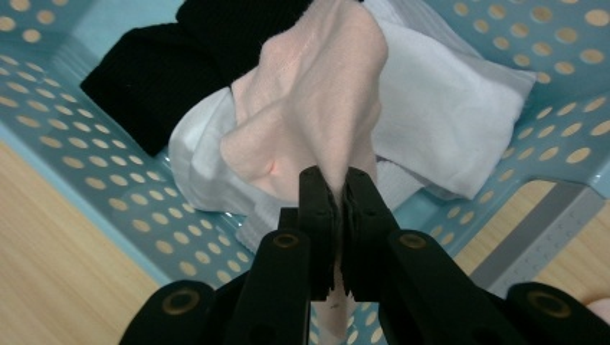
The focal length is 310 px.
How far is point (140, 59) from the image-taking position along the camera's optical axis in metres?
0.204

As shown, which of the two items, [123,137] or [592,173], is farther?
[123,137]

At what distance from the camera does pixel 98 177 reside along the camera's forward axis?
0.153m

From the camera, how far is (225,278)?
161 mm

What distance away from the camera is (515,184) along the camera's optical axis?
152 millimetres

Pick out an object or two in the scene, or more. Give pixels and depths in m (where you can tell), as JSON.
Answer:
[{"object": "pink cloth", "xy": [317, 108]}, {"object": "white cloth", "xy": [446, 108], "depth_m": 0.176}, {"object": "black cloth", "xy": [166, 65], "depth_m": 0.203}]

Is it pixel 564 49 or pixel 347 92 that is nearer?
pixel 347 92

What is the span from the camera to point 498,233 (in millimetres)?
201

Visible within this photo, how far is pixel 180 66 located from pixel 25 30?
95mm

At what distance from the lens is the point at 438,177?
7.02 inches

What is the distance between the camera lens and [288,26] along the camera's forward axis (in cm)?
18.8

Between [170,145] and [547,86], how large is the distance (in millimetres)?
228

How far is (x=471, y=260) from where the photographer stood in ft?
0.662

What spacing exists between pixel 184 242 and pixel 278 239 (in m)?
0.106

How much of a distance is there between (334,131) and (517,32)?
5.35 inches

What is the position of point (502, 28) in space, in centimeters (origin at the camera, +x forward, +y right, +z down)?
(16.7, 10.6, -7.8)

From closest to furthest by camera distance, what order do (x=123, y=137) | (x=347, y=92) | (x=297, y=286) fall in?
(x=297, y=286) → (x=347, y=92) → (x=123, y=137)

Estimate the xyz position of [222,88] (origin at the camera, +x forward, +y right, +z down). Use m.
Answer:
(0.203, -0.053, -0.054)
